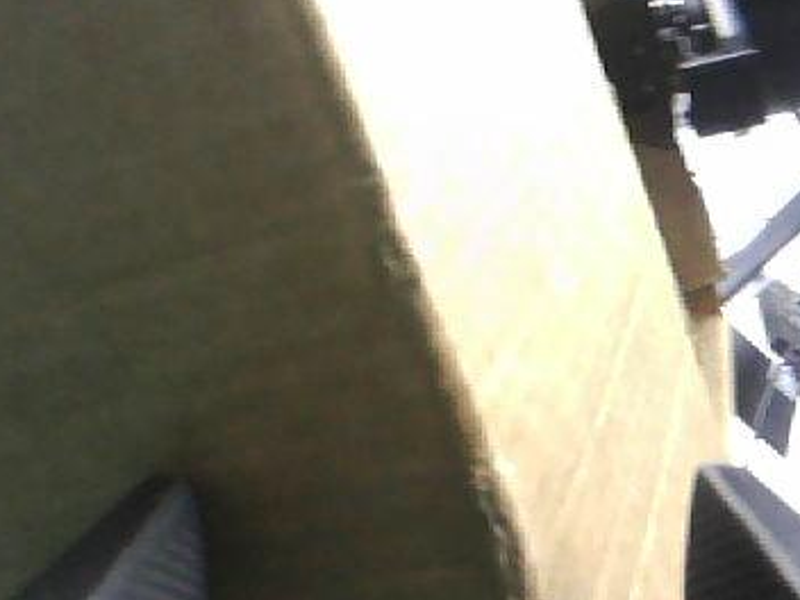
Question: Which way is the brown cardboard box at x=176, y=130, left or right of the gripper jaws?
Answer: left

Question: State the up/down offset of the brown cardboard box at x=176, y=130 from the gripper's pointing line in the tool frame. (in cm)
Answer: up by 4.6

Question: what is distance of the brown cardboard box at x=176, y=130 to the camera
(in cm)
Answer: 10.5

